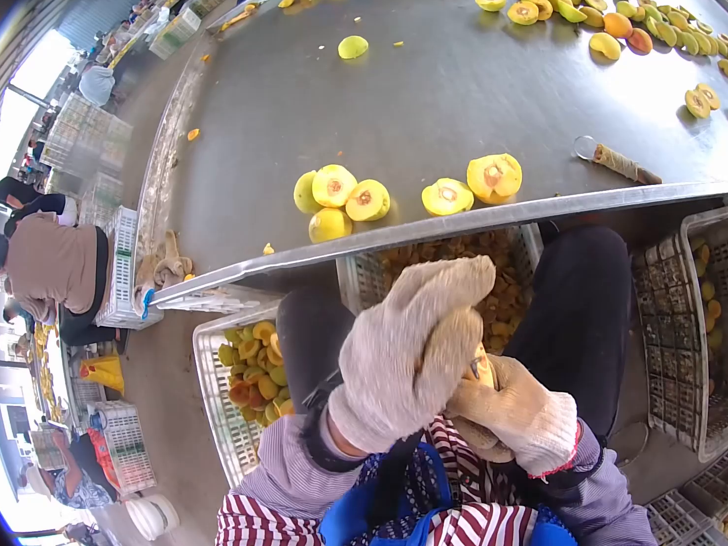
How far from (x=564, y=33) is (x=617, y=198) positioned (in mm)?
392

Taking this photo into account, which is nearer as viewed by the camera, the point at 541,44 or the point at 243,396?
the point at 541,44

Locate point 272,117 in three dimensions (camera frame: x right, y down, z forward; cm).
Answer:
(-19.3, -31.3, 53.9)

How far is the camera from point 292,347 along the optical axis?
0.450m

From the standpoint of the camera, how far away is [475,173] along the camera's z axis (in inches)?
13.24

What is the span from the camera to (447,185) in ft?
1.159

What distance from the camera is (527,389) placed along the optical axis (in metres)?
0.182

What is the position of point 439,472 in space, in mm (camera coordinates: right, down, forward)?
(70, 201, 249)

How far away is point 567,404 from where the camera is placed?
0.179 meters

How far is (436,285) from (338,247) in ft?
0.701

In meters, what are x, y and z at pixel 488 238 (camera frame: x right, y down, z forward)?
(0.302, -0.085, 0.695)

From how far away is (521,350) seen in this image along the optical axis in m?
0.315

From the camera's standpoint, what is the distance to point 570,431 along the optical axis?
16.7 centimetres

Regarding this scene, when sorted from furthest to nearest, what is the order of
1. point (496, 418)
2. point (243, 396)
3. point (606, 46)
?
point (243, 396)
point (606, 46)
point (496, 418)

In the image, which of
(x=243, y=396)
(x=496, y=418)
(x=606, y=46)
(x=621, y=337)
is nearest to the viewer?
(x=496, y=418)

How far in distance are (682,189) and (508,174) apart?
0.854 feet

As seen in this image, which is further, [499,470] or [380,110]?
[380,110]

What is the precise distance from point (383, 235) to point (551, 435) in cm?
26.8

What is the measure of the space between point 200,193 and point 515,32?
0.724 m

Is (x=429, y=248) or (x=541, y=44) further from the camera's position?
(x=429, y=248)

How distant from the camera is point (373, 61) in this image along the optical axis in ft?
1.547

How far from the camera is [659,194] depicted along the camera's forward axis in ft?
0.746

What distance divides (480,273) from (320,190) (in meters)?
0.288
